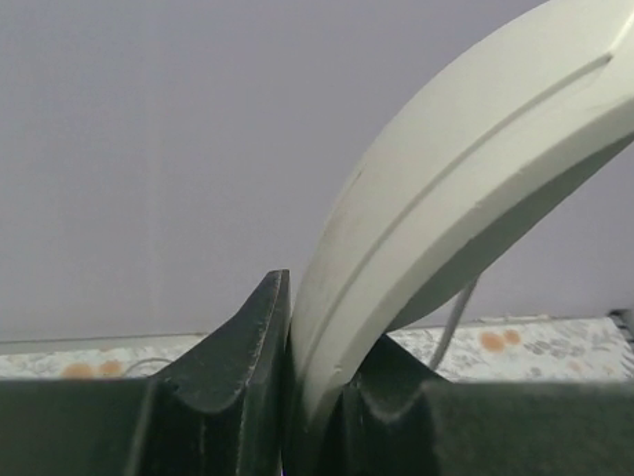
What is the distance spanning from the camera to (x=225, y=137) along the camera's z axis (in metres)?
0.575

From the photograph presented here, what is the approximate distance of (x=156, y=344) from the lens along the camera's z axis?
756mm

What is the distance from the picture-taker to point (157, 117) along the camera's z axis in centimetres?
54.4

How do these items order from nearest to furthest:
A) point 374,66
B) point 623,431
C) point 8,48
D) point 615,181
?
1. point 623,431
2. point 8,48
3. point 374,66
4. point 615,181

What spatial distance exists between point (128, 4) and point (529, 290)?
716 millimetres

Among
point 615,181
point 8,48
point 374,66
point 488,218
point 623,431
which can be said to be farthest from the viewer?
point 615,181

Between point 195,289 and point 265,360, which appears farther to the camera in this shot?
point 195,289

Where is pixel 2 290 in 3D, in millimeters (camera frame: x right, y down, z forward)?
(-394, 65, 668)

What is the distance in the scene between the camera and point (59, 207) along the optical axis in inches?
23.55

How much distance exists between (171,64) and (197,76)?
27 mm

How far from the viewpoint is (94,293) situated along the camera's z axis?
0.704 m

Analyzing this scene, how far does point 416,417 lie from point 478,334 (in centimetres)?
88.0

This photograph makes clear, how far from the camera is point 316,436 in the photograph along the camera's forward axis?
0.300 feet

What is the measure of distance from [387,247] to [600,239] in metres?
0.841

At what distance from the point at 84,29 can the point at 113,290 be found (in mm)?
352

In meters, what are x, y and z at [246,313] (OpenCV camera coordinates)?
(-0.015, 0.016, 0.112)

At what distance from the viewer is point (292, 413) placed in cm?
9.6

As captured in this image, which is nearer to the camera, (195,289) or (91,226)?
(91,226)

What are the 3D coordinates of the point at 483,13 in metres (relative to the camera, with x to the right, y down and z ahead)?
(0.165, -0.223, 0.530)

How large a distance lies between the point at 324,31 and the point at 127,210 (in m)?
0.300

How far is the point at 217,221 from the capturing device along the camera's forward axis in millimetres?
658

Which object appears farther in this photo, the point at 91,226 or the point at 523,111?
the point at 91,226

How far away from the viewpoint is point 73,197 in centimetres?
59.2
